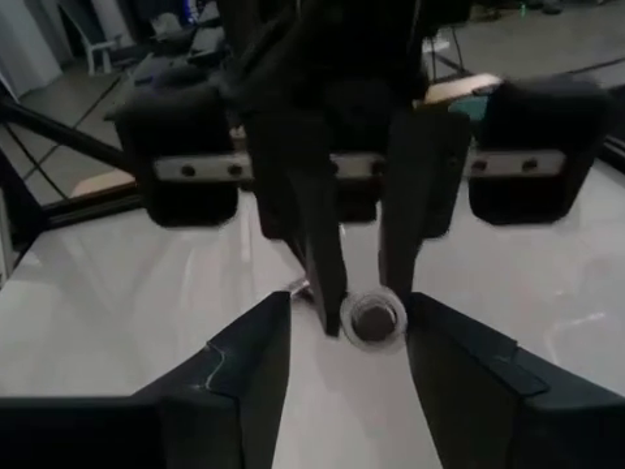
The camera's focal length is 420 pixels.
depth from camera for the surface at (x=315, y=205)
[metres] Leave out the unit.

0.145

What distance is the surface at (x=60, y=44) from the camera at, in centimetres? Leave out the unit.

501.0

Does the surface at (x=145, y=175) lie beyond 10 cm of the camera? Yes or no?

yes

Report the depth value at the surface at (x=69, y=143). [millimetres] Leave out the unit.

538

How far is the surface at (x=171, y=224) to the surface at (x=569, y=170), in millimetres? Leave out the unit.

175

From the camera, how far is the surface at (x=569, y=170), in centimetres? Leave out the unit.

17.4

